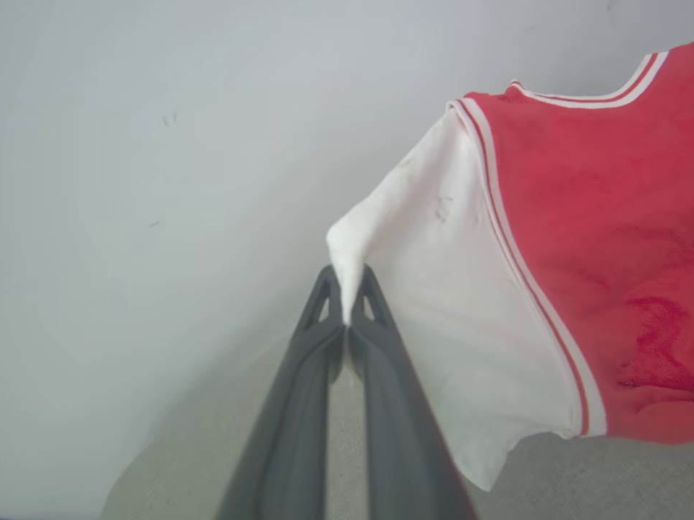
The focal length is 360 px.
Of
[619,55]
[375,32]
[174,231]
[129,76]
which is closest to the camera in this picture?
[129,76]

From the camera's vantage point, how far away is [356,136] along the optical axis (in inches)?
19.53

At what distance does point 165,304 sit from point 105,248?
0.405 feet

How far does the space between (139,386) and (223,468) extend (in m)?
0.355

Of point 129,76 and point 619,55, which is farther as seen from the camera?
point 619,55

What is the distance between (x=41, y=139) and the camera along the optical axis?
370 mm

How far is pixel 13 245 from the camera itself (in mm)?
419

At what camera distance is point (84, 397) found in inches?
22.84

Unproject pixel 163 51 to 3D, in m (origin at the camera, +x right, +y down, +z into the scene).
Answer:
(-0.194, -0.220, 0.364)

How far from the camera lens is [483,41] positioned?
0.480 meters

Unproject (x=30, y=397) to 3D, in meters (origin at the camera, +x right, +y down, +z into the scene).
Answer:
(-0.495, 0.216, 0.550)

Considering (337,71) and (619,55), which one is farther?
(619,55)

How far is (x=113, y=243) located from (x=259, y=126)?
244mm

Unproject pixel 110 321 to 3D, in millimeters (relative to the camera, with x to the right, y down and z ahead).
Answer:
(-349, 91, 528)

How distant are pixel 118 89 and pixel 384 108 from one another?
1.055ft

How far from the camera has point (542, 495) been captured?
23.7cm

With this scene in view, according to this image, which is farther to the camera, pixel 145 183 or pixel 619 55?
pixel 619 55

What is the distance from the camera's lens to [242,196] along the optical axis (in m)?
0.488

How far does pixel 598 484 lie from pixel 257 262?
480 millimetres

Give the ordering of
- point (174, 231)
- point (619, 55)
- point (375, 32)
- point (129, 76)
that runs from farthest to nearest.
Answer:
point (619, 55) → point (174, 231) → point (375, 32) → point (129, 76)

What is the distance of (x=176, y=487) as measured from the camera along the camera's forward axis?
36.7cm

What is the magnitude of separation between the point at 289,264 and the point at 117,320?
265mm

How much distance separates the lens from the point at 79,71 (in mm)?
348
